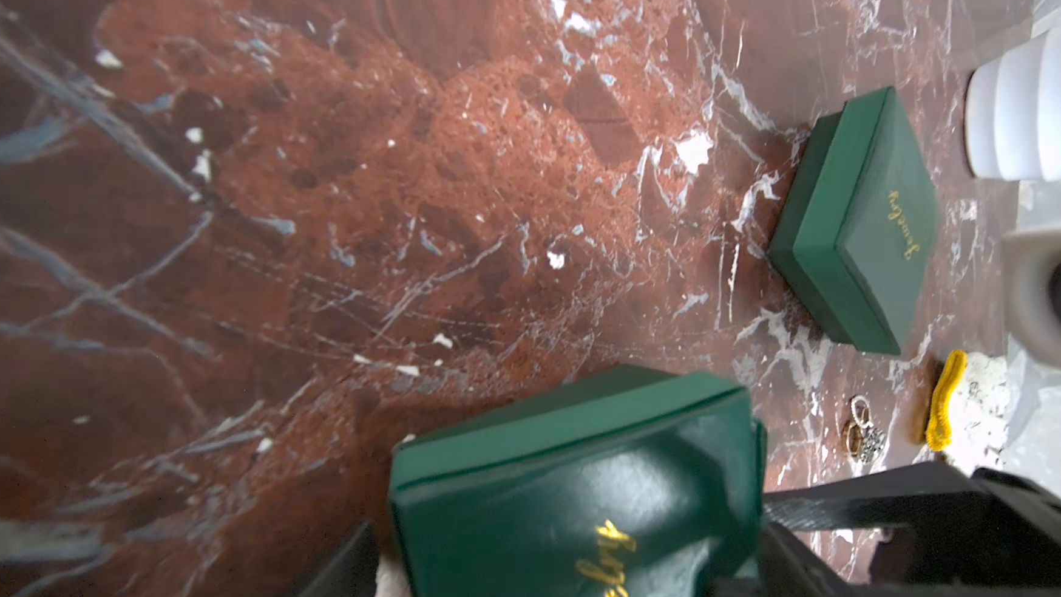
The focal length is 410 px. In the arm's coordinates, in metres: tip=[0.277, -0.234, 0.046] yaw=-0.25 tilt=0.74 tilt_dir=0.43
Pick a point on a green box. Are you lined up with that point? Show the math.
Green box: pixel (571, 520)
Where the gripper would land if lowered straight down: (570, 546)
Gap right in the picture ≈ -0.003 m
Gap up in the picture ≈ 0.009 m
Picture right, in the arm's axes = (cos(yaw), sin(yaw)) = (cos(-0.25), sin(-0.25)) = (0.969, -0.247)
Picture up, in the arm's axes = (-sin(yaw), cos(yaw)) = (0.247, 0.969)
Move = gap right * picture right + gap up * picture up = -0.003 * (0.969, -0.247) + 0.009 * (0.247, 0.969) = (-0.001, 0.009) m
New position = tip + move = (0.277, -0.234) + (-0.001, 0.009) = (0.276, -0.225) m
Length of the move = sqrt((-0.001)^2 + 0.009^2) = 0.009 m
Lined up (within 0.02 m)? 0.009 < 0.02, so yes
